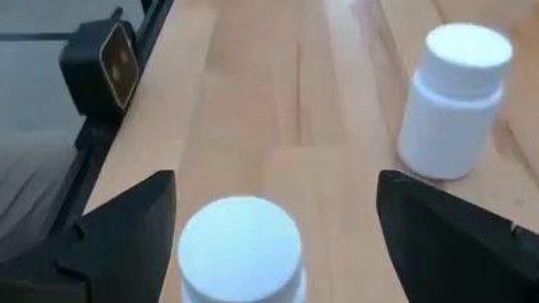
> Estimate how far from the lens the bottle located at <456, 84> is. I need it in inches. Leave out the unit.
7.5
